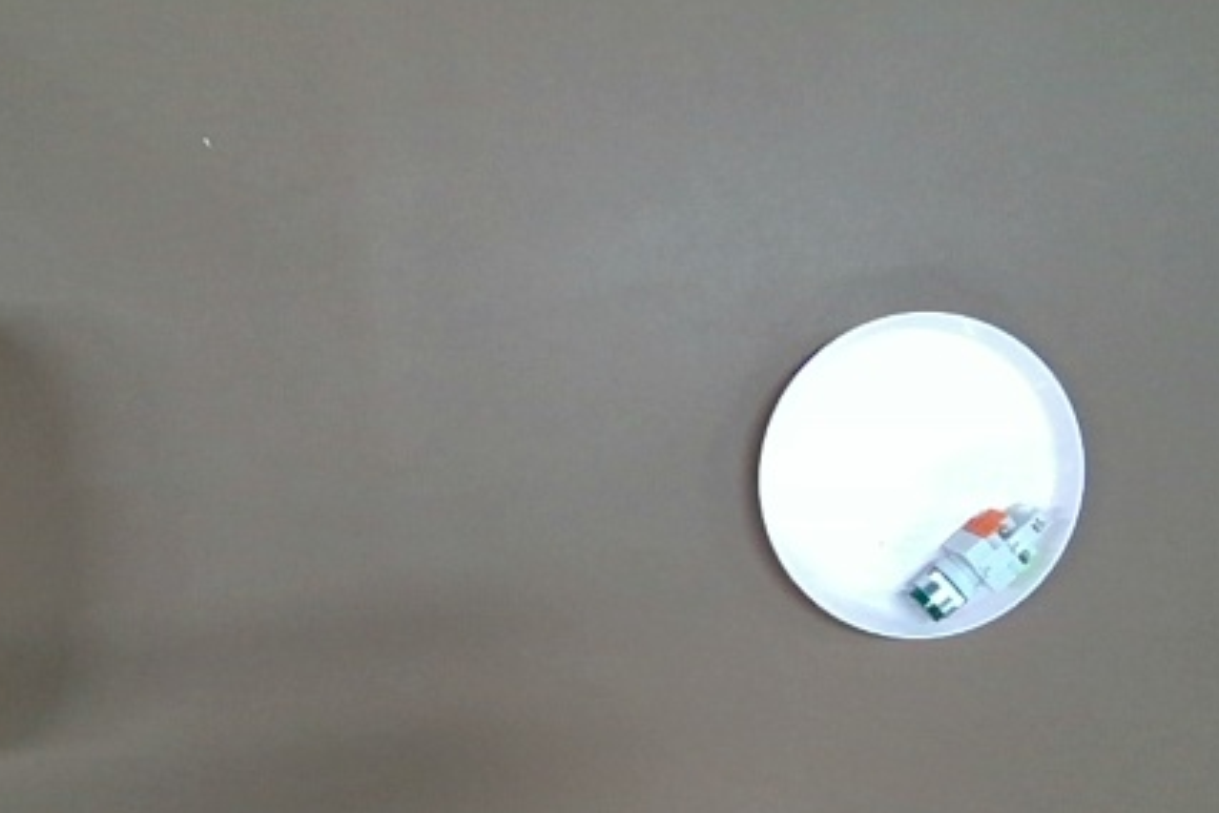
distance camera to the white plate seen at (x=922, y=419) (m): 0.631
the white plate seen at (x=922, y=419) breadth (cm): 18.5
